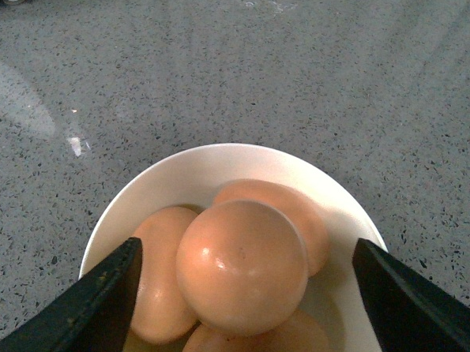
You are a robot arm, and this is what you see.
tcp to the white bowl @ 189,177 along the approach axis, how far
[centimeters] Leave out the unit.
5.1
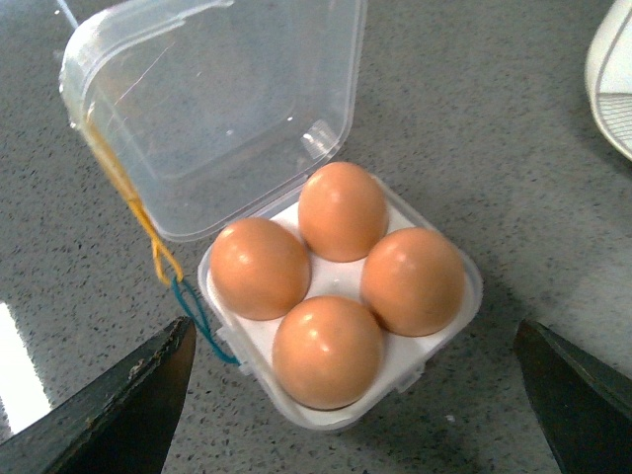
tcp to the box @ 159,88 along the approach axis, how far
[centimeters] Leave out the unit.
6.6
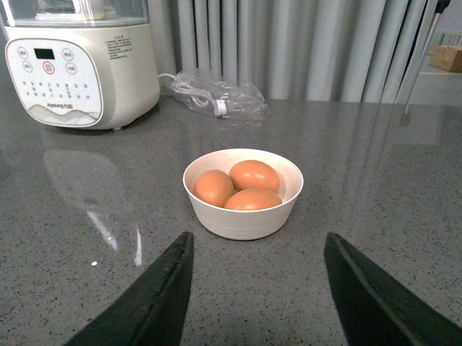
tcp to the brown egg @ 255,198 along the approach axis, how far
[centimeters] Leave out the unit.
13.8
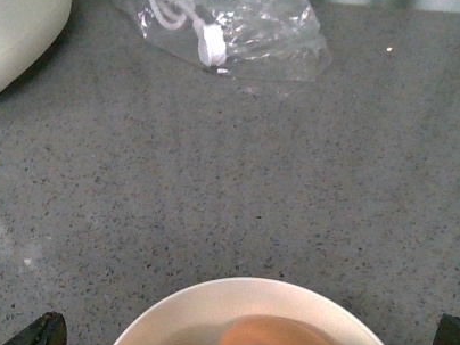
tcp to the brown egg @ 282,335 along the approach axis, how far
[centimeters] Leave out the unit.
5.8
